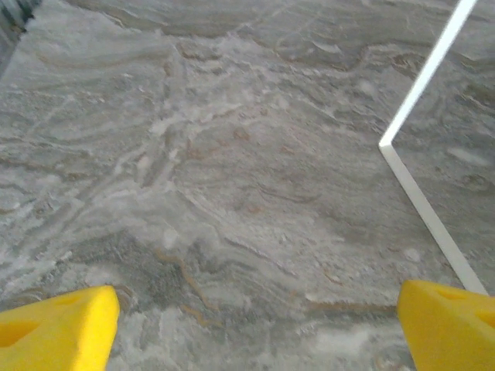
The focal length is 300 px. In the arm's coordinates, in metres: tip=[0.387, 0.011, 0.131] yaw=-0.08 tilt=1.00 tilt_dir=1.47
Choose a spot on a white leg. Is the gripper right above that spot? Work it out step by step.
White leg: at (461, 267)
Spot straight below the gripper: (250, 337)
Gap right in the image ≈ 0.151 m
Gap up in the image ≈ 0.046 m
Image right, in the arm's axes = (cos(yaw), sin(yaw)) = (cos(-0.08), sin(-0.08)) = (0.997, -0.080)
Image up, in the arm's axes = (-sin(yaw), cos(yaw)) = (0.080, 0.997)
Move = gap right * image right + gap up * image up = 0.151 * (0.997, -0.080) + 0.046 * (0.080, 0.997) = (0.154, 0.034) m
Target = tip + move = (0.387, 0.011) + (0.154, 0.034) = (0.541, 0.045) m
Distance to move = sqrt(0.154^2 + 0.034^2) = 0.158 m
Lined up (within 0.02 m)? 0.158 >= 0.02, so no
